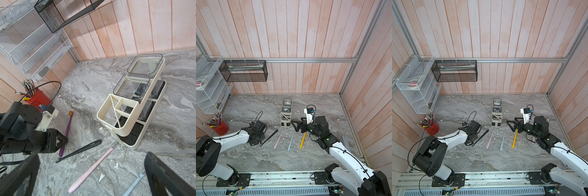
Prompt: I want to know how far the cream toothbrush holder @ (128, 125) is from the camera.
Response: Roughly 24.1 cm.

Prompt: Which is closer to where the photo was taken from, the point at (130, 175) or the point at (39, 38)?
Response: The point at (130, 175).

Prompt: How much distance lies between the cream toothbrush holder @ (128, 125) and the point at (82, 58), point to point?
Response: Roughly 77.4 cm.

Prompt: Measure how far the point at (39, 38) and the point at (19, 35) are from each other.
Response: Roughly 9.1 cm.

